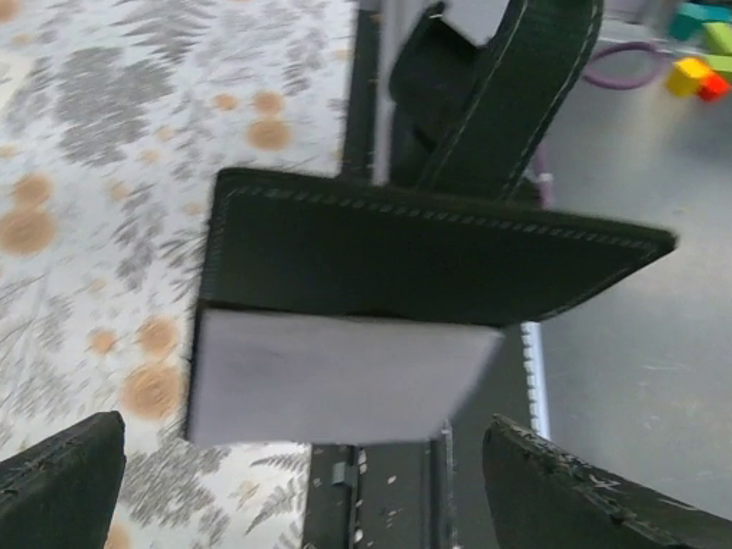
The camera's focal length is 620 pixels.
> Find the wallet. Give the pixel, then the depth in centimeters. It may not be in the frame, in which case answer None.
[415, 251], 14.1 centimeters
